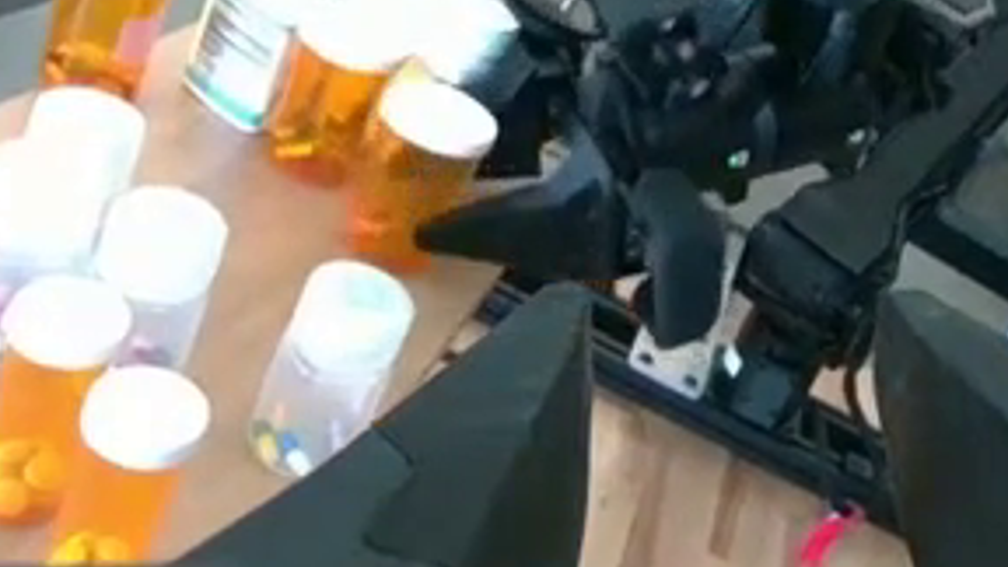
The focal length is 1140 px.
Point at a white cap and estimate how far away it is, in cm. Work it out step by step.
Pixel: (148, 411)
Edge pixels: (82, 420), (208, 420)
Size in the image = 208 - 82 = 126 px
Physical size ≈ 2.7 cm
Depth = focal length * physical size / size in the image = 1140 * 2.7 / 126 = 24.4 cm
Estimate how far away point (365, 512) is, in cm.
6.4
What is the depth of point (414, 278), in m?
0.45
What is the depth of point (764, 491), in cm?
66.9
